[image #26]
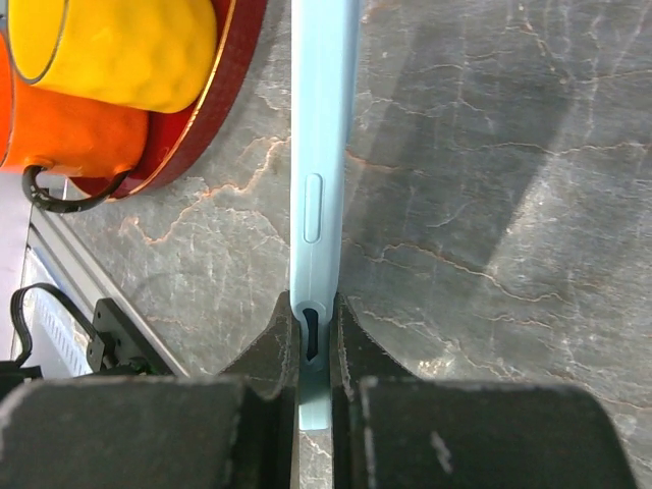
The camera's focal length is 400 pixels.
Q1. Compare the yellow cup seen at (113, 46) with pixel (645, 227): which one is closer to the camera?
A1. It looks like pixel (645, 227) is nearer.

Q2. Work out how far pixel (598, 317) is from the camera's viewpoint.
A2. Pixel (598, 317) sits about 13.2 cm away.

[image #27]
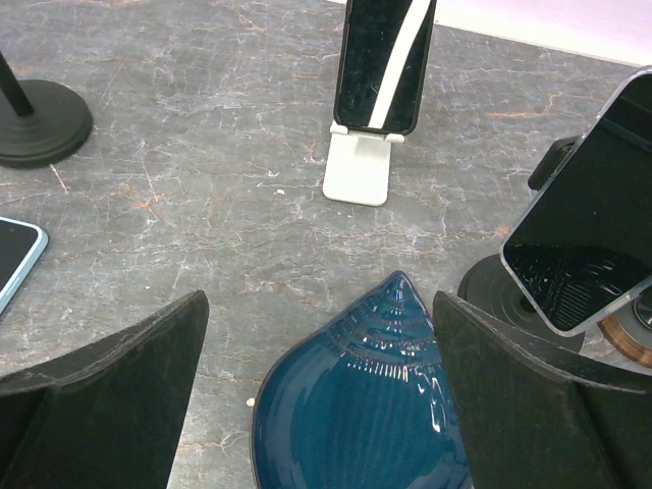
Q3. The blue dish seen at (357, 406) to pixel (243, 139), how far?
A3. I get 29.9 cm.

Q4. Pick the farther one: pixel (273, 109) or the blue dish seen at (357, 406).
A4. pixel (273, 109)

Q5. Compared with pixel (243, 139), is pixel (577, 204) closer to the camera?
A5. yes

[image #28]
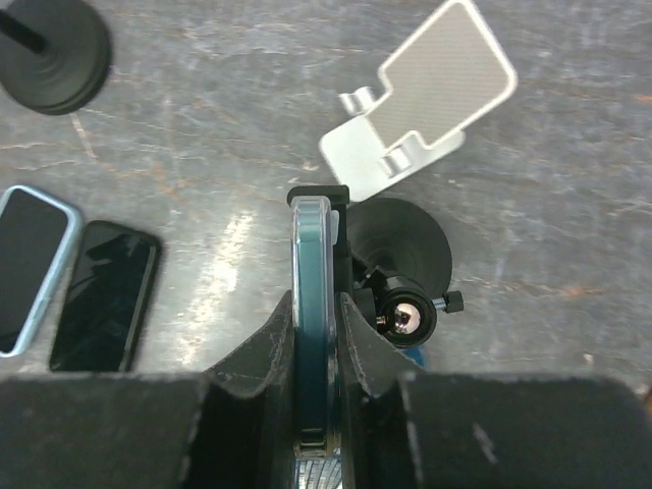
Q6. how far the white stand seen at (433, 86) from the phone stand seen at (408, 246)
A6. Close to 12.6 cm.

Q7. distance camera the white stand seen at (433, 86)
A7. Depth: 24.5 cm.

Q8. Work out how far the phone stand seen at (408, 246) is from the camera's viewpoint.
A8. Approximately 32.4 cm.

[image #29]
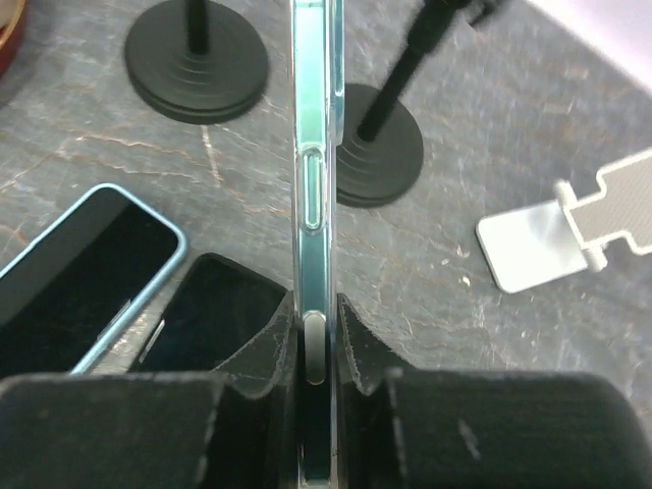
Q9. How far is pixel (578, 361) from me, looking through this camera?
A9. It's about 32.9 cm away.

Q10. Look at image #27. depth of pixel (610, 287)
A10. It's 21.0 cm away.

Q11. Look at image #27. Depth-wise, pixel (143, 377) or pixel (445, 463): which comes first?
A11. Pixel (143, 377), I think.

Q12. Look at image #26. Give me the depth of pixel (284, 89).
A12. Approximately 21.6 cm.

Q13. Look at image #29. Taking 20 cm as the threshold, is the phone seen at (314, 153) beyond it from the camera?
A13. no

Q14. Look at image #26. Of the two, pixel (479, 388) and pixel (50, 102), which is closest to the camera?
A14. Pretty sure it's pixel (479, 388).

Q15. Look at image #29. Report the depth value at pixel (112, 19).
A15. It's 31.8 cm away.

